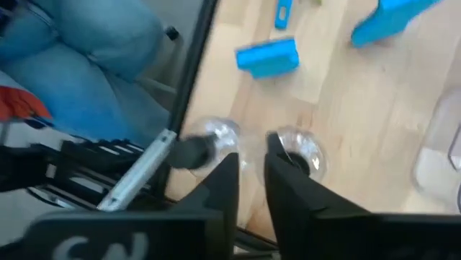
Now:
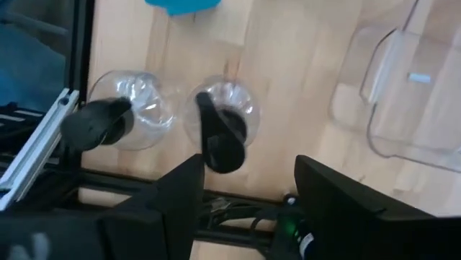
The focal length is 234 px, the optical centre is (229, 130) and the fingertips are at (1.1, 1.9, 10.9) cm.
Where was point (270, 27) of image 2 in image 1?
[345, 89]
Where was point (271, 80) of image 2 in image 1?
[344, 138]
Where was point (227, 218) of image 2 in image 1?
out of view
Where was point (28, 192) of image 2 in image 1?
[127, 206]
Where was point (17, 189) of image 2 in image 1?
[122, 200]
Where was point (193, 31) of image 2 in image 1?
[273, 91]
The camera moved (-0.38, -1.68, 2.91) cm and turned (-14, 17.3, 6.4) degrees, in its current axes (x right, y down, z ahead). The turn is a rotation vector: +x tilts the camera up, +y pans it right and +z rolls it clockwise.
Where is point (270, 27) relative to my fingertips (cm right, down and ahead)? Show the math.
Match in image 1: (345, 89)
Lens distortion: small
With the camera's turn undone = (345, 89) rotated by (14, -17.3, -6.4) degrees = (264, 24)
Shift in x = 264 − 270 = -6 px, too small to triangulate
Estimated depth ≈ 30.0 cm
Right of the camera = (x − centre x) × depth ÷ focal length = (270 − 229) × 30.0 ÷ 234 = 5.3 cm
Down from the camera = (y − centre y) × depth ÷ focal length = (27 − 130) × 30.0 ÷ 234 = -13.2 cm
From the fingertips = (right, down, depth) − fingertips = (5.3, -13.2, 30.0) − (1.1, 1.9, 10.9) = (4.2, -15.1, 19.1) cm
Would the fingertips close on that exact spot? no
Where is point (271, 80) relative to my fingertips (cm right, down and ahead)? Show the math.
Match in image 1: (344, 138)
Lens distortion: small
With the camera's turn undone = (344, 138) rotated by (14, -17.3, -6.4) degrees = (264, 73)
Shift in x = 264 − 271 = -7 px, too small to triangulate
Estimated depth ≈ 31.5 cm
Right of the camera = (x − centre x) × depth ÷ focal length = (271 − 229) × 31.5 ÷ 234 = 5.7 cm
Down from the camera = (y − centre y) × depth ÷ focal length = (80 − 130) × 31.5 ÷ 234 = -6.7 cm
From the fingertips = (right, down, depth) − fingertips = (5.7, -6.7, 31.5) − (1.1, 1.9, 10.9) = (4.6, -8.6, 20.6) cm
Would the fingertips close on that exact spot? no
